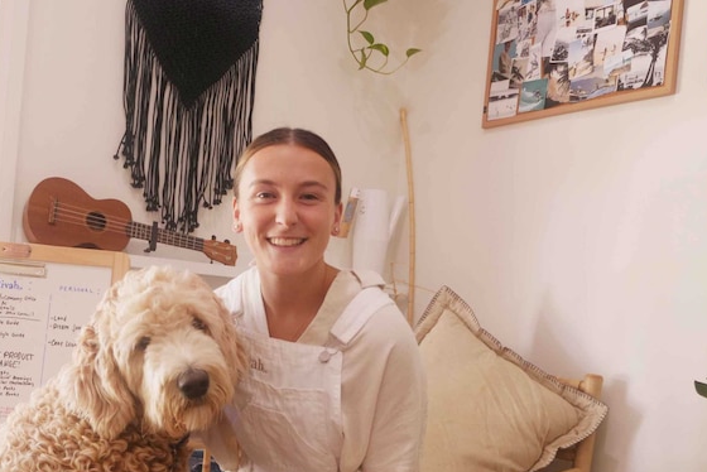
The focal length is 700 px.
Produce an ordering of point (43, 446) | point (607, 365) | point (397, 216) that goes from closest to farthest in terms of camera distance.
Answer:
point (43, 446) → point (607, 365) → point (397, 216)

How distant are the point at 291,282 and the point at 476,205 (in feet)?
4.40

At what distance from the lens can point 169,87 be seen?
2395 mm

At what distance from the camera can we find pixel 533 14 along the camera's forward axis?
95.9 inches

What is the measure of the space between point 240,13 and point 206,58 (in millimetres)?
225

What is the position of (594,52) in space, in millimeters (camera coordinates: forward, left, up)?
(2226, -734, 559)

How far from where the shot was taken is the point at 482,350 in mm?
2114

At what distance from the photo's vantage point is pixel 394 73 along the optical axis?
2.96m

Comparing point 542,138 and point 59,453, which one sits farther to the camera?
point 542,138

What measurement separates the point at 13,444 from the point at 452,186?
1.90 meters

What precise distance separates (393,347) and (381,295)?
127 millimetres

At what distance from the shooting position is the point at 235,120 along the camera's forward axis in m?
2.54

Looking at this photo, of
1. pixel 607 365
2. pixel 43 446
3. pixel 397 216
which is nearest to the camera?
pixel 43 446

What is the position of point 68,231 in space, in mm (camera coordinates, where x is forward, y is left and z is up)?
(2092, 869, 13)

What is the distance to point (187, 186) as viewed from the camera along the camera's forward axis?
2434mm

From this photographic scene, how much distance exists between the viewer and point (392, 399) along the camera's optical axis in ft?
4.20

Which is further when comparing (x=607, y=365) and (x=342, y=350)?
(x=607, y=365)

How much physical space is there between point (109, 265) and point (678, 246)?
1529 millimetres

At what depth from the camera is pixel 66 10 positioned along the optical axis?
2213 millimetres

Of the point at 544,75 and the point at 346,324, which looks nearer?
the point at 346,324

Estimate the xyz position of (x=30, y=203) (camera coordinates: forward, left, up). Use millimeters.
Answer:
(2041, 961, 96)

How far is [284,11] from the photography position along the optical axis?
271 centimetres

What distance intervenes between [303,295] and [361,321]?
15 cm
